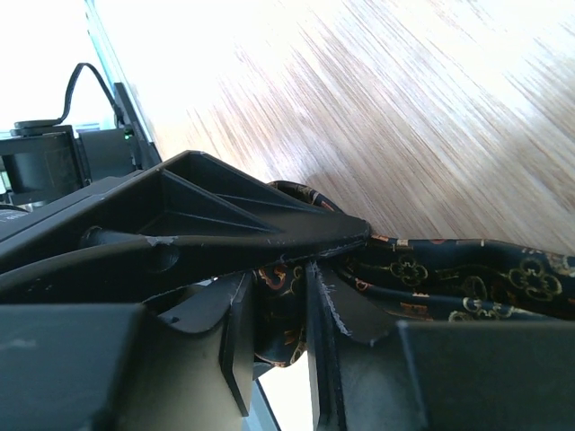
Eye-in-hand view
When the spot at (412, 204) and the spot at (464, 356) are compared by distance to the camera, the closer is the spot at (464, 356).
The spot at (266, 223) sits 0.13 m from the camera.
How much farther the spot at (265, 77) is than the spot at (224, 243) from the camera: 0.07 m.
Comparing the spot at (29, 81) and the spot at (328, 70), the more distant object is the spot at (29, 81).
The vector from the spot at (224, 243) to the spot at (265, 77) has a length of 0.11 m.
